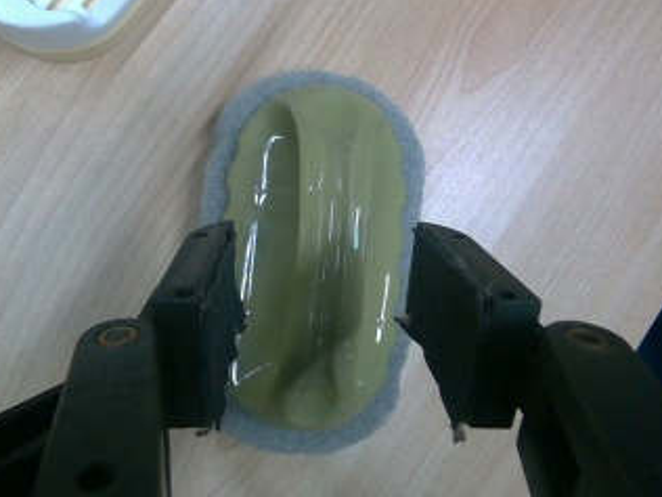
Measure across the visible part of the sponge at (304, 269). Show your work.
Physical span ≈ 13.6 cm
Endpoints: (287, 452), (324, 75)
Span in the image = √((324 − 287)² + (452 − 75)²) = 379 px
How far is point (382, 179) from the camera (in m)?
0.145
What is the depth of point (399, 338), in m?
0.161
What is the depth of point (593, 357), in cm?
6.4
